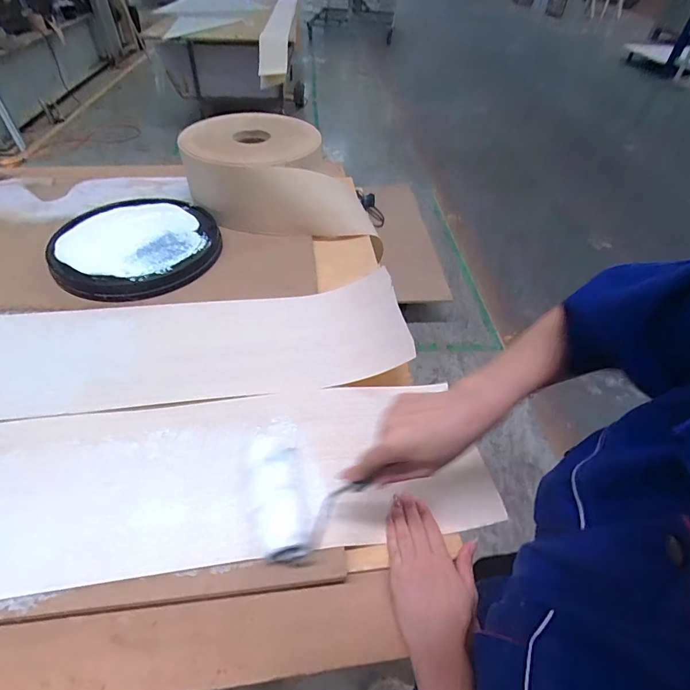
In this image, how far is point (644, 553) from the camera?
217 mm

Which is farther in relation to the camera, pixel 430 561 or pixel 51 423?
pixel 51 423

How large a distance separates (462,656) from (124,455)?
447 millimetres

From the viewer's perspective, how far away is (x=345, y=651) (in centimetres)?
41.5

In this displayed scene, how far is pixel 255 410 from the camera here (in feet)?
1.85

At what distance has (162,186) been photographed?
1.01 meters

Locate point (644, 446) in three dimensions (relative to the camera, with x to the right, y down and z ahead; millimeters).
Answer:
(190, 65, 249)

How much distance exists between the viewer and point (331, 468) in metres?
0.52

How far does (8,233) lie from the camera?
834 mm

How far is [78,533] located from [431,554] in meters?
0.40

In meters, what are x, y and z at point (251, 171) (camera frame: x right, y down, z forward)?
(-0.188, -0.349, 0.789)

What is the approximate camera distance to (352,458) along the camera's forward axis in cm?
53.0

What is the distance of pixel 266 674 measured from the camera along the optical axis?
0.40m

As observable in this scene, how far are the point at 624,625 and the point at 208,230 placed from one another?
854mm

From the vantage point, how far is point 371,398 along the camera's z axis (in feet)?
1.94

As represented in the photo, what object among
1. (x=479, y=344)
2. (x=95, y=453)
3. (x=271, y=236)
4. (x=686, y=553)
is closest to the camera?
(x=686, y=553)

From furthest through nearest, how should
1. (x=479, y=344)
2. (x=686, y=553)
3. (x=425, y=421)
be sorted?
(x=479, y=344) > (x=425, y=421) > (x=686, y=553)

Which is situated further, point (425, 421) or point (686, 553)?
point (425, 421)

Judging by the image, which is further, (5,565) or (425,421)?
(5,565)

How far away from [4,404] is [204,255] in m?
0.40

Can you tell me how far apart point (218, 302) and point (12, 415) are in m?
0.34

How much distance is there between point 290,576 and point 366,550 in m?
0.09

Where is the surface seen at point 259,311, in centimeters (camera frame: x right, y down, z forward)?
(-15.6, -6.0, 71.4)
